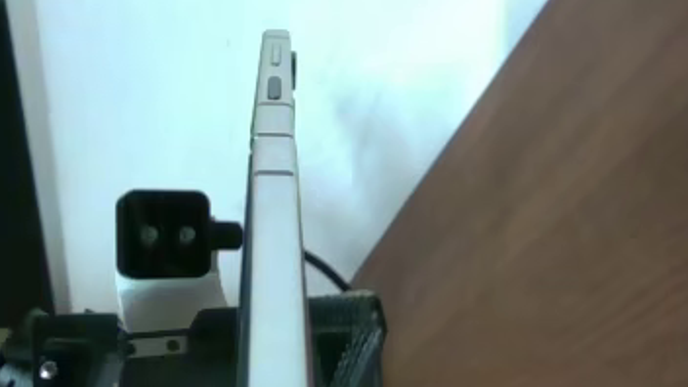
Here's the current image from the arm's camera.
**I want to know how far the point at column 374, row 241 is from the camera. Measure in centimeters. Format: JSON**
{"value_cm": 75.5}

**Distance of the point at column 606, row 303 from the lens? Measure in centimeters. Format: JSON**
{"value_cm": 40.4}

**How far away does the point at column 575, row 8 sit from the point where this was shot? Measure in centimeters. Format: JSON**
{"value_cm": 45.1}

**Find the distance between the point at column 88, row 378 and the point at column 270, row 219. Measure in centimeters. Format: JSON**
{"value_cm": 14.8}

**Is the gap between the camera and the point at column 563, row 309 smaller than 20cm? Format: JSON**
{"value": false}

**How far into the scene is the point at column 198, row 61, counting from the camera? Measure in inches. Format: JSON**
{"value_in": 19.3}

